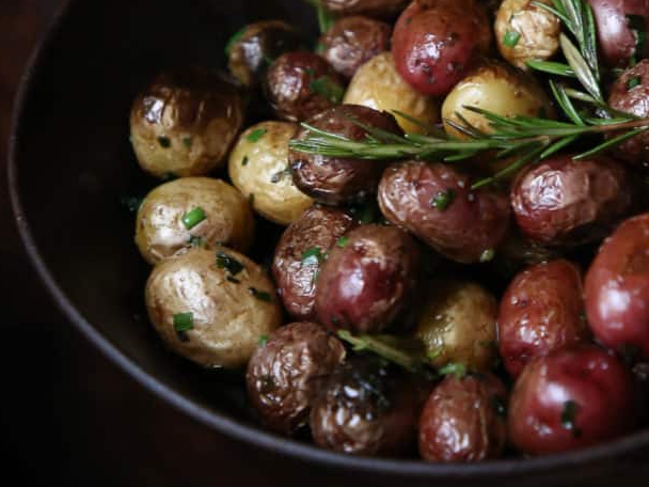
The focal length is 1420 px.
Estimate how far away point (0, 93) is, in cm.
57.4
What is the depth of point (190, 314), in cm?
41.1
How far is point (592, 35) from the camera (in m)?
0.428
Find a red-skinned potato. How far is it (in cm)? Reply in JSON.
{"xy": [646, 286], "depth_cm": 36.9}
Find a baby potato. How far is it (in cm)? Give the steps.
Position in the image: (211, 305)
Edge pixels: (145, 283), (275, 329)
Size in the image = sqrt((275 - 145)^2 + (329 - 283)^2) = 138 px
Real size: about 4.0 cm
Distance = focal length * real size / size in the image = 1420 * 4.0 / 138 = 41.2 cm
